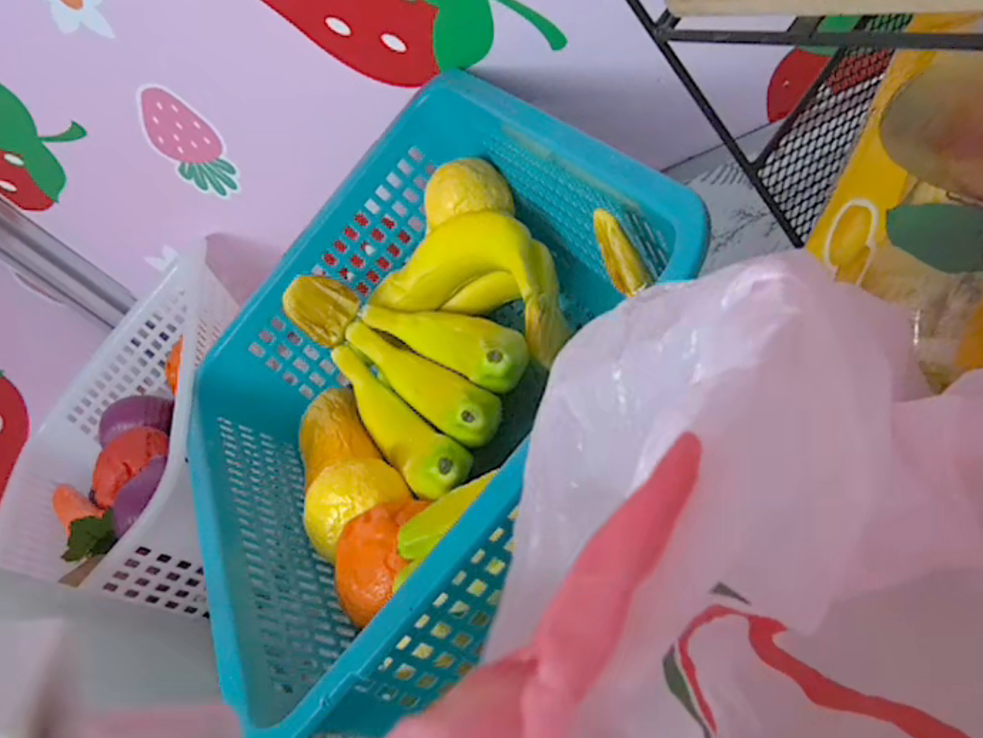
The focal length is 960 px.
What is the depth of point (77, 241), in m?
0.867
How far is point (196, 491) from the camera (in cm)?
51.8
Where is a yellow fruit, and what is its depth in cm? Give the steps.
Pixel: (360, 487)
Opposite edges: (307, 531), (391, 465)
Size in pixels = √((391 - 307)² + (531 - 465)²) = 107 px
Physical size ≈ 5.3 cm
Depth = focal length · physical size / size in pixels = 960 · 5.3 / 107 = 47.6 cm
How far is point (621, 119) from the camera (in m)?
0.586
